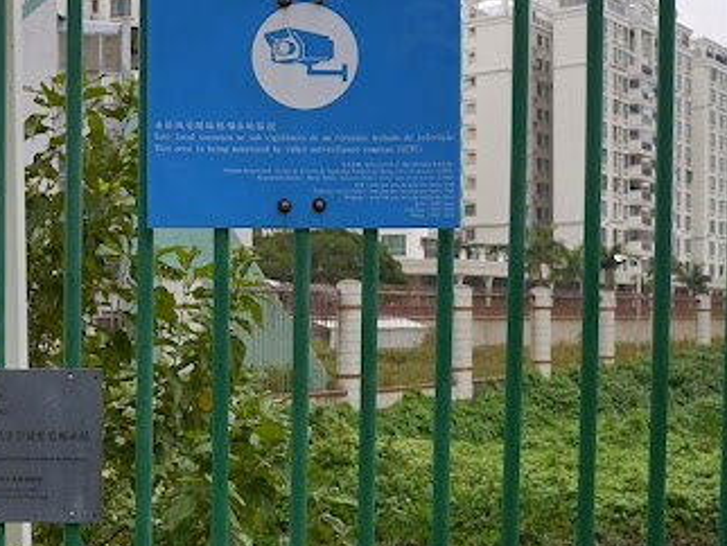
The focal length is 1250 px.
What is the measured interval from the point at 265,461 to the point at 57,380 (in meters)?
0.90

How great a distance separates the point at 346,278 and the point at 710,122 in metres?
7.92

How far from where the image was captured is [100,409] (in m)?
2.01

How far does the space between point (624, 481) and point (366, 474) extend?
1124 centimetres

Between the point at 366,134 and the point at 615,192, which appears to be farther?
the point at 615,192

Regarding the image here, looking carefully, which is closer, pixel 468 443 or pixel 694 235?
pixel 694 235

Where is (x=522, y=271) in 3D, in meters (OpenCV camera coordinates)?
(0.25, 0.00, 2.07)

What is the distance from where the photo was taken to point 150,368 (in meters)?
2.02

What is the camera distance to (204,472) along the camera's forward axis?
2.67 meters

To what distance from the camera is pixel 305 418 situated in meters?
2.00

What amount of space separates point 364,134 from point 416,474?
9.16 m

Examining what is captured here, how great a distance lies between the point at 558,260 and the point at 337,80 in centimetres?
861

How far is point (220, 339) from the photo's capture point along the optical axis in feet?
6.52

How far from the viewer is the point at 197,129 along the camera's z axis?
6.52ft

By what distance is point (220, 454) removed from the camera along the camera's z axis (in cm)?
198

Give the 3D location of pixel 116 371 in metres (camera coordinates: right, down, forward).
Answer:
(-0.59, 0.23, 2.95)

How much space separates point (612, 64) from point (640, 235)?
10075mm

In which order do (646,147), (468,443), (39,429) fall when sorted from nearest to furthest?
1. (39,429)
2. (468,443)
3. (646,147)

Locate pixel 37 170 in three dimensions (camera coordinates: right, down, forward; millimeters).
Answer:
(-767, -244, 2897)

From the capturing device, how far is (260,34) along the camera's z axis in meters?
2.01

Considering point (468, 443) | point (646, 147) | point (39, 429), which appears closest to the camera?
point (39, 429)

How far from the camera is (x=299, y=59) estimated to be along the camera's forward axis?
2014 millimetres

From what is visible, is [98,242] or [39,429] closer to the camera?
[39,429]
